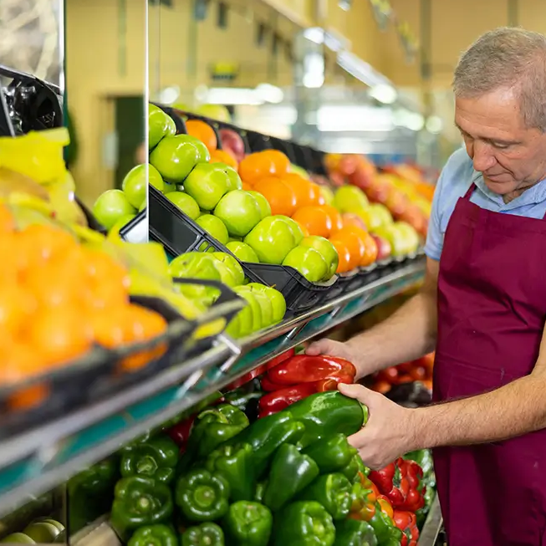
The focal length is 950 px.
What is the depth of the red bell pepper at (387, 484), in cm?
205.1
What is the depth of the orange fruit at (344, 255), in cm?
224.1
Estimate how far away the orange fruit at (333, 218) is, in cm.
238.5
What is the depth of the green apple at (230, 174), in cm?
195.5
